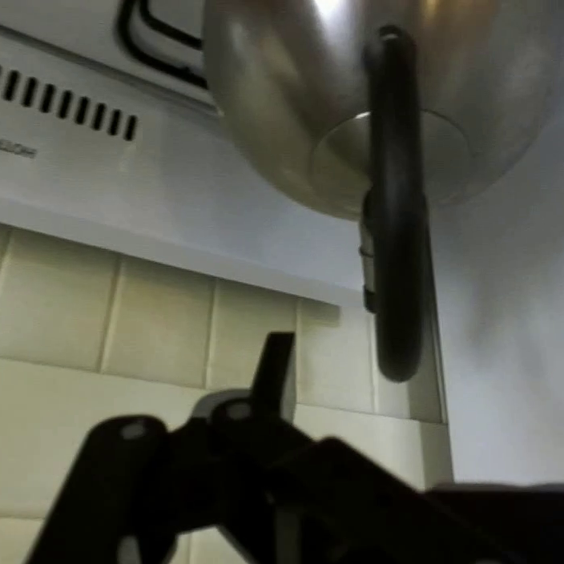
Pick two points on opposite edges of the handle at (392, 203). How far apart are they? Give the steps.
Real span ≈ 2.1 cm
Endpoints: (366, 205), (425, 202)
Apparent span = √((425 - 366)² + (205 - 202)²) = 59 px
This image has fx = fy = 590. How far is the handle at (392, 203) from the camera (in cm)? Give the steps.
Distance = focal length · real span / apparent span = 590 · 2.1 / 59 = 21.0 cm
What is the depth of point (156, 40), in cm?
39.1
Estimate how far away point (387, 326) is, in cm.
22.5
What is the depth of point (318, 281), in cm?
46.7
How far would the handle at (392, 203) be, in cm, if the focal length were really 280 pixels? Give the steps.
Distance = focal length · real span / apparent span = 280 · 2.1 / 59 = 10.0 cm
